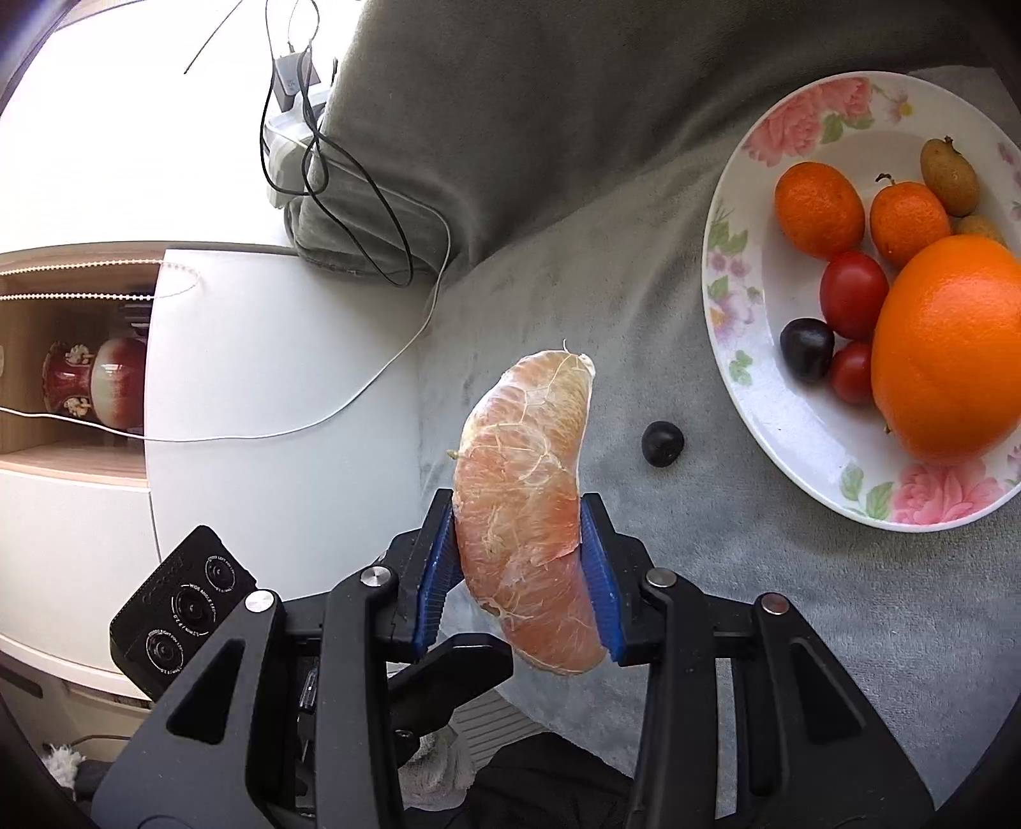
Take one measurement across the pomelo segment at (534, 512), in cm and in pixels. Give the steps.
Physical size ≈ 3.5 cm
Opposite edges: (454, 516), (579, 511)
Size in pixels = √((579 - 454)² + (516 - 511)²) = 125 px
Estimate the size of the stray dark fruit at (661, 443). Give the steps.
Physical size ≈ 2.4 cm
Opposite edges: (650, 464), (673, 423)
Size in pixels = √((673 - 650)² + (464 - 423)²) = 47 px
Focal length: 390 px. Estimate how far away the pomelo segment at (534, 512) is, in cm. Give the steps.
Depth = focal length × physical size / size in pixels = 390 × 3.5 / 125 = 10.9 cm
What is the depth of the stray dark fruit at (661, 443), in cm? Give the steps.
Depth = focal length × physical size / size in pixels = 390 × 2.4 / 47 = 19.9 cm
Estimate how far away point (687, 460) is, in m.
0.190
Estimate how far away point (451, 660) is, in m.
0.077
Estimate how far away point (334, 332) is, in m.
0.466
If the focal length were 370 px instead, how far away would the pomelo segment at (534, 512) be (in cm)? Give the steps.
Depth = focal length × physical size / size in pixels = 370 × 3.5 / 125 = 10.4 cm
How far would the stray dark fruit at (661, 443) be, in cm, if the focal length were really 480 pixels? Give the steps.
Depth = focal length × physical size / size in pixels = 480 × 2.4 / 47 = 24.5 cm
